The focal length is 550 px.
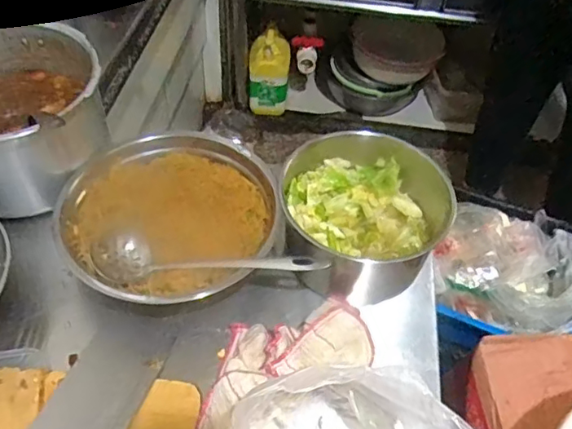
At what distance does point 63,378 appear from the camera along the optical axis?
22.39 inches

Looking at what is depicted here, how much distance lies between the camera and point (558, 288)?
1.036 meters

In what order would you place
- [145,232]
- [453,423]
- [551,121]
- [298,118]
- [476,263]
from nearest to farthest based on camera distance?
[453,423]
[145,232]
[476,263]
[551,121]
[298,118]

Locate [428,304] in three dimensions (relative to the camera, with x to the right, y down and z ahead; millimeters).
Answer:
(167, 106, 645)

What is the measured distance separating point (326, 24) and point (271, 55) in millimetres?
225

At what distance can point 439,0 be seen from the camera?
1.547m

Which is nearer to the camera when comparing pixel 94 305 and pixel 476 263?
pixel 94 305

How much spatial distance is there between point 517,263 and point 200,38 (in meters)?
1.204

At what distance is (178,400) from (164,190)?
0.818 ft

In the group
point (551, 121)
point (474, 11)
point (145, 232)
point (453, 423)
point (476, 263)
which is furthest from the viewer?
point (551, 121)

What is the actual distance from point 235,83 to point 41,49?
1120mm

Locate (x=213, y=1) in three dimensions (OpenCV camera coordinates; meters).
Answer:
(-0.221, -0.652, 1.684)

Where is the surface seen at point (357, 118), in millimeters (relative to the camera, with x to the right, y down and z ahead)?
(253, -339, 1951)

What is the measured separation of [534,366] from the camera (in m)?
0.705

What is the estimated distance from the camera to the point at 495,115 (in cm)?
185.8

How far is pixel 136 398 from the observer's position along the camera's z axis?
549mm

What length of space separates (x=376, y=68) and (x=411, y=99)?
0.524ft

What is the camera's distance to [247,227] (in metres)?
0.643

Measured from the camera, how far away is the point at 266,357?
57.1 centimetres

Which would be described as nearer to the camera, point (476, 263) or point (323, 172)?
point (323, 172)

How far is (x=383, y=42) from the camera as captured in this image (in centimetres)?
181.9

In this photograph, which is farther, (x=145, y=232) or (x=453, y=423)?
(x=145, y=232)

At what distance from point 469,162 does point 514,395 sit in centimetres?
138.9
